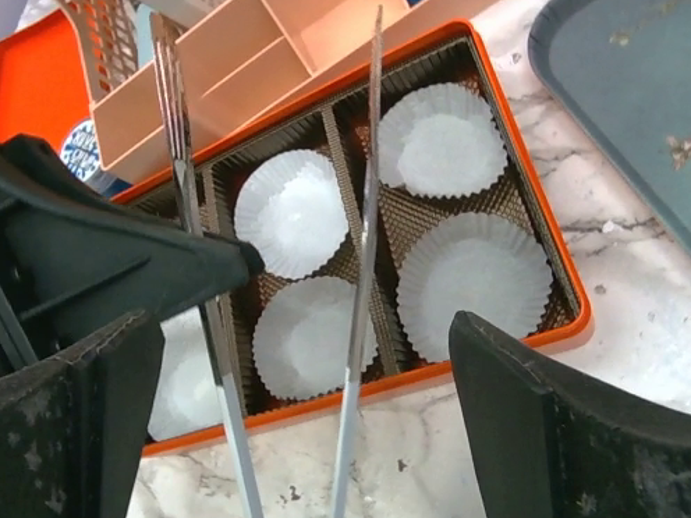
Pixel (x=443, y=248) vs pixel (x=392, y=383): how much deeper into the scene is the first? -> 5.1 centimetres.
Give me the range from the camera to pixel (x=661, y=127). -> 31.7 centimetres.
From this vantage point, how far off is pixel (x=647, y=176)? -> 31.4 centimetres.
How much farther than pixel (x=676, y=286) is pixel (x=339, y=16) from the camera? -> 11.5 centimetres.
